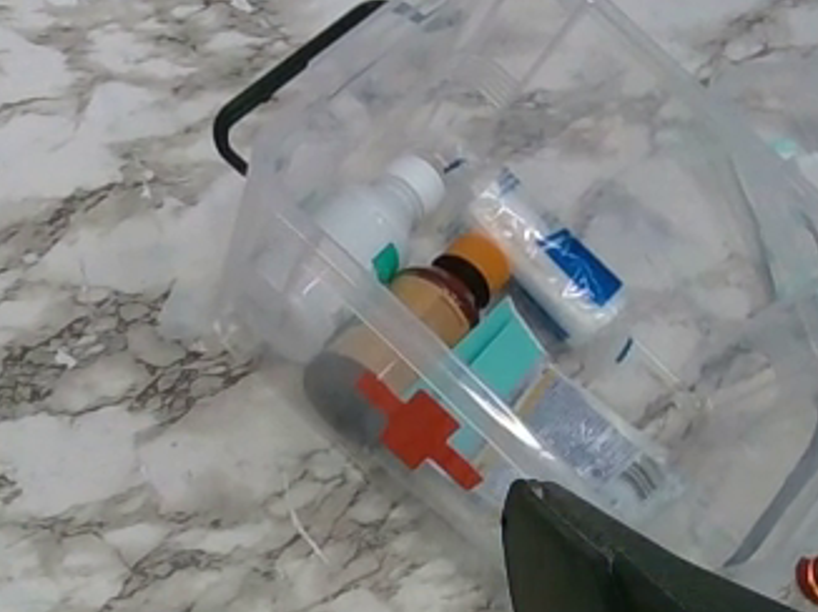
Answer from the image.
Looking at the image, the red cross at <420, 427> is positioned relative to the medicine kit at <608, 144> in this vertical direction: down.
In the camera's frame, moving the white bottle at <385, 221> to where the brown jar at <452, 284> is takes 28 millimeters right, 25 millimeters down and 1 millimeter forward.
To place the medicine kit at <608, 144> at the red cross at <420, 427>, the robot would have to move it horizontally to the left in the image.
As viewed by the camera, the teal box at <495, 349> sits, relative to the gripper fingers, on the right.
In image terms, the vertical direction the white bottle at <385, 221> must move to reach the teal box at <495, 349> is down.
